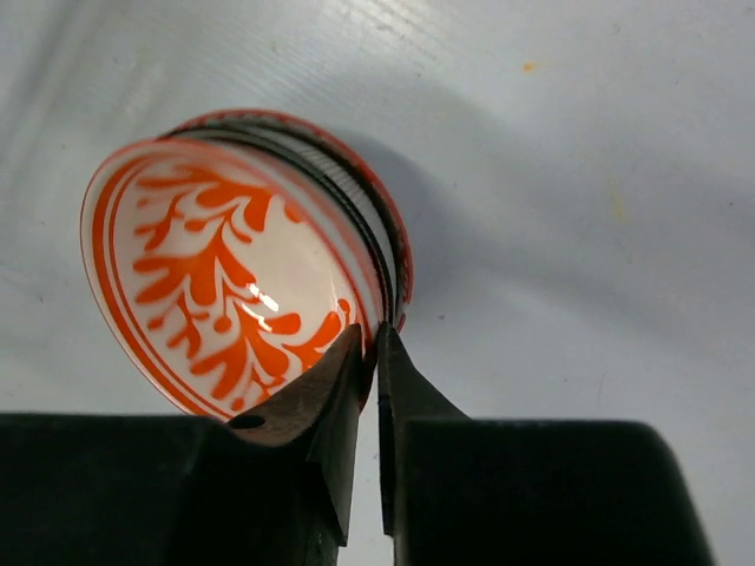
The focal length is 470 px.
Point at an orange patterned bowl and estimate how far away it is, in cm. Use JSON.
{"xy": [231, 248], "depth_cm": 18.7}
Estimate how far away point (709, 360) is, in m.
0.222
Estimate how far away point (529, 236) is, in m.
0.212
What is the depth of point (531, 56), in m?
0.184
